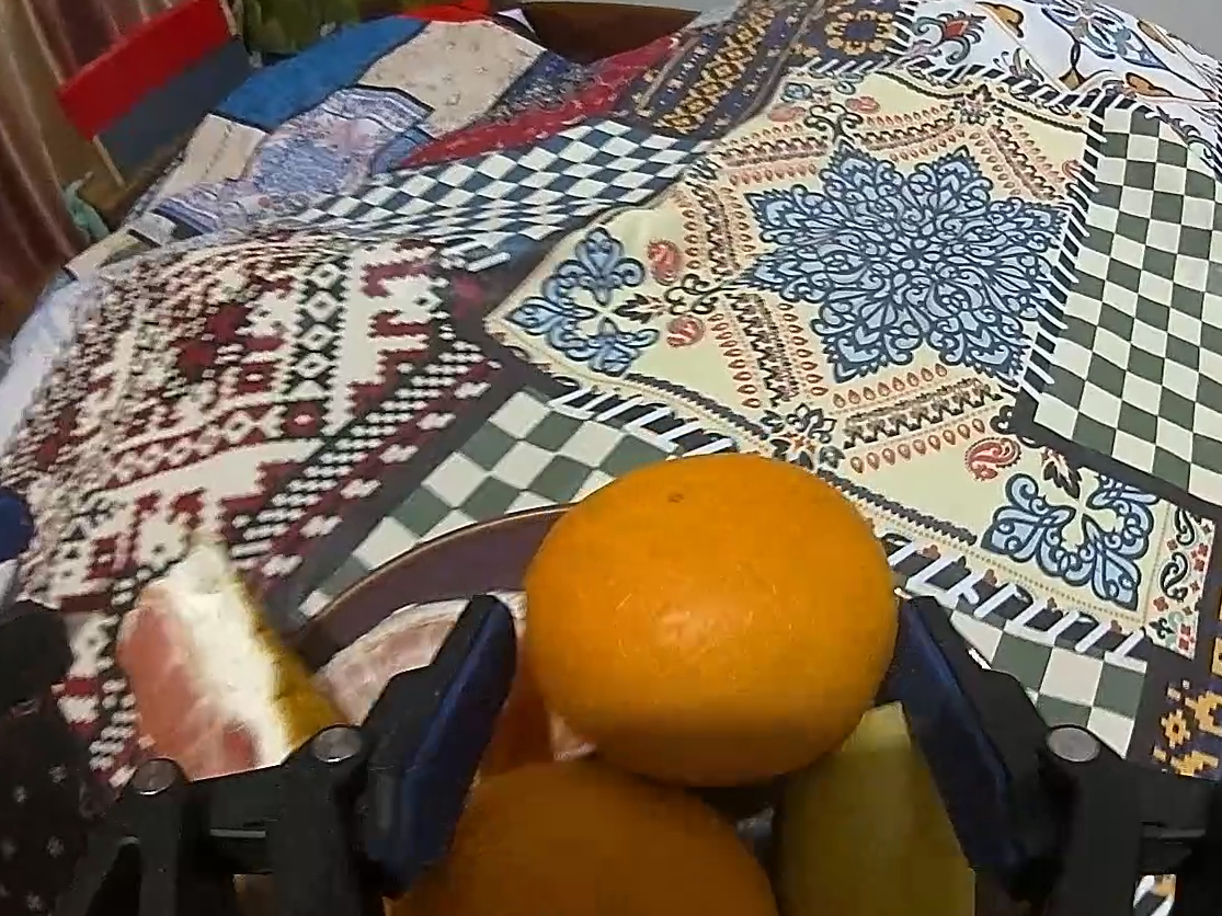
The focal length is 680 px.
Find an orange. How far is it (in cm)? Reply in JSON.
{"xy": [709, 609], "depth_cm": 8.9}
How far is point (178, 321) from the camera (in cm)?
21.5
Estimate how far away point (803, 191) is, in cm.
26.9
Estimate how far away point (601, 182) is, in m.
0.292
